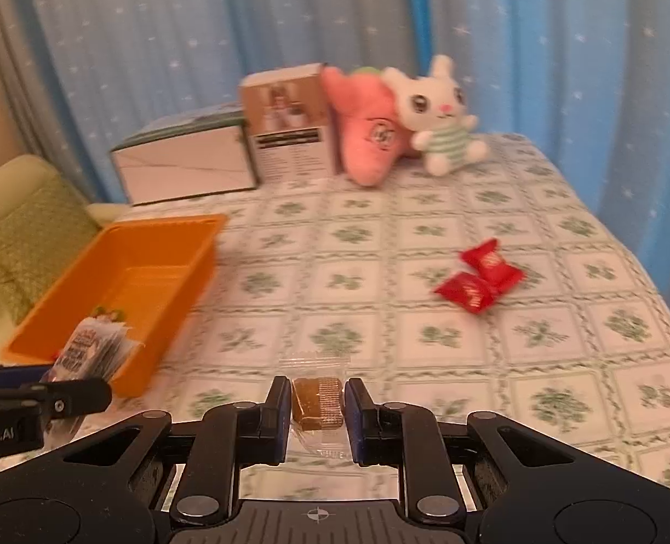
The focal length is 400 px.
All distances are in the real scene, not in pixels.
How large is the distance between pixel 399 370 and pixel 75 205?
1.33 meters

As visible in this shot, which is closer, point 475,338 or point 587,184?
point 475,338

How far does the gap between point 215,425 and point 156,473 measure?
0.02m

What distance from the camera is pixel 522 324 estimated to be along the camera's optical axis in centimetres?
37.1

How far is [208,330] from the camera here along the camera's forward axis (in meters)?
0.43

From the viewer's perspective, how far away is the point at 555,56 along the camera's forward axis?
673 millimetres

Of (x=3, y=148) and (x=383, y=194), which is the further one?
(x=3, y=148)

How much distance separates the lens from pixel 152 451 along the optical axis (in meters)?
0.07

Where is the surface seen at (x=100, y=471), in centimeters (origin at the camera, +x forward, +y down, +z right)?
(5.8, 3.5, -4.2)

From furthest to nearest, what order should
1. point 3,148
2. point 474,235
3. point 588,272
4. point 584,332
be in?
point 3,148, point 474,235, point 588,272, point 584,332

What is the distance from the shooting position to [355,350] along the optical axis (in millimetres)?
381

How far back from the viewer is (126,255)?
55.2 centimetres

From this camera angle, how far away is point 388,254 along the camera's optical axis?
487 millimetres

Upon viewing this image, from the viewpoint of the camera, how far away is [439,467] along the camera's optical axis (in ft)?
0.22

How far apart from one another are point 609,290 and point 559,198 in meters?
0.20

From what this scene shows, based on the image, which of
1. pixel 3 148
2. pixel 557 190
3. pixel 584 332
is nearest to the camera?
pixel 584 332

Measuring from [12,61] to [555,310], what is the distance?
177.7 cm

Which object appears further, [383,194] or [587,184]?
[587,184]

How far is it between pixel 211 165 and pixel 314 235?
0.875 ft

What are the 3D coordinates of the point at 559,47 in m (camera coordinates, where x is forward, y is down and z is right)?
(0.657, -0.464, 0.462)

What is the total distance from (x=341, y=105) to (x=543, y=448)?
2.105ft

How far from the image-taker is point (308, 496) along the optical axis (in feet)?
0.89

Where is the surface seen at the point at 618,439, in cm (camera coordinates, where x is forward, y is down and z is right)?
(25.2, 13.1, 23.1)
